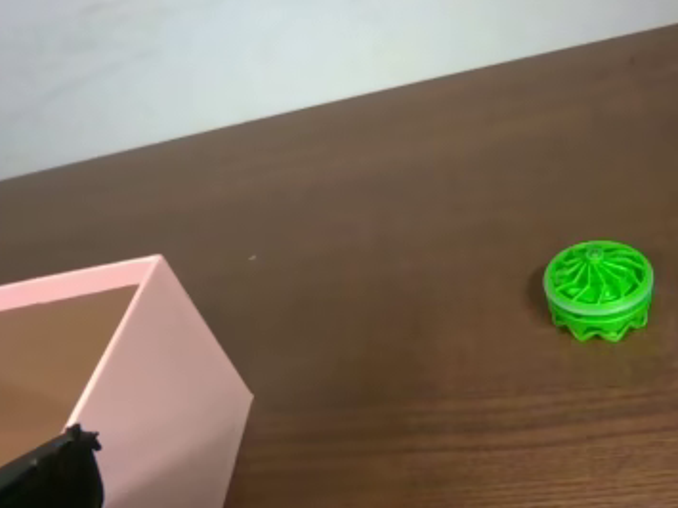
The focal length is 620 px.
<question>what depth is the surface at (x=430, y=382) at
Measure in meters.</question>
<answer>Estimated at 0.308m.</answer>
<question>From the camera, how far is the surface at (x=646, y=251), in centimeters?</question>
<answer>It's roughly 32.8cm from the lens.</answer>
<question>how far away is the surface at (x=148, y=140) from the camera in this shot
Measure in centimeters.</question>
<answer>Somewhere near 70.2cm.</answer>
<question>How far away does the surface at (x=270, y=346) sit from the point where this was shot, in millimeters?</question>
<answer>I'd estimate 370mm.</answer>
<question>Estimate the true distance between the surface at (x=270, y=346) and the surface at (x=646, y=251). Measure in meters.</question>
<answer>0.221m or so.</answer>
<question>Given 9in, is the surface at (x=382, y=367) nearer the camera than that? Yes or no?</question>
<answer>No.</answer>
